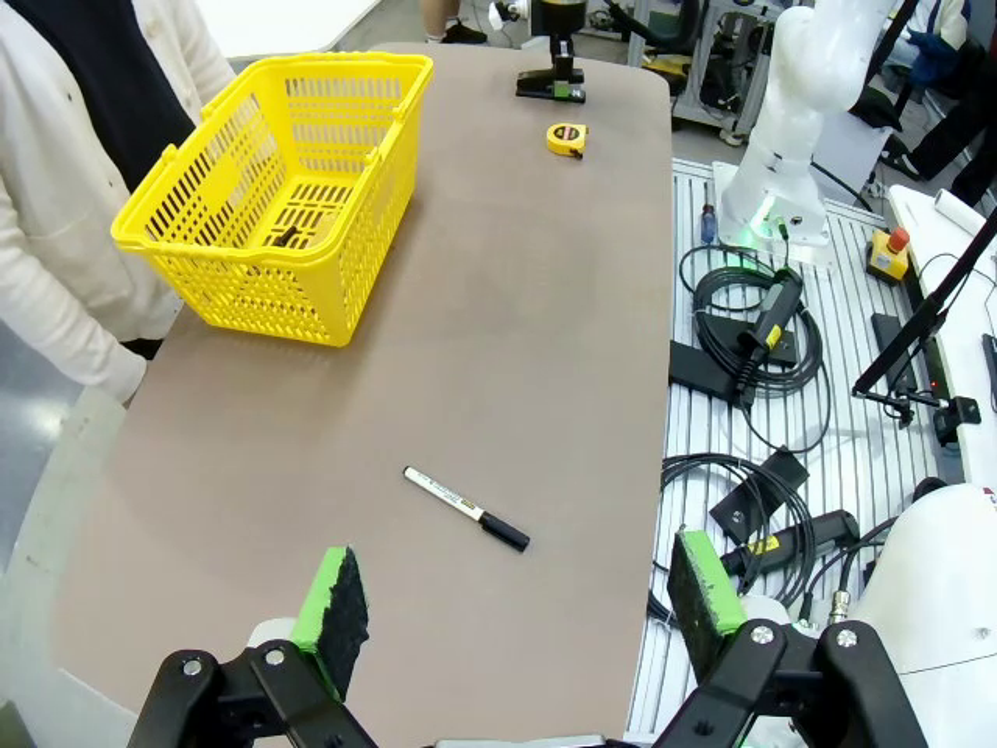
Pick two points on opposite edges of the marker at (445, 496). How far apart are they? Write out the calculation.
Actual size ≈ 13.5 cm
Opposite edges: (403, 471), (525, 544)
Size in the image = √((525 - 403)² + (544 - 471)²) = 142 px
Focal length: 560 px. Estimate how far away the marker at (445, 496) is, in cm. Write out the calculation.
Depth = focal length · actual size / size in the image = 560 · 13.5 / 142 = 53.2 cm
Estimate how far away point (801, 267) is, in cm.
88.7
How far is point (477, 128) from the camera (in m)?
0.828
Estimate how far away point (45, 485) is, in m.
1.420
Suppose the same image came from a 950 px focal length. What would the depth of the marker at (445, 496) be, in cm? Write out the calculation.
Depth = focal length · actual size / size in the image = 950 · 13.5 / 142 = 90.3 cm
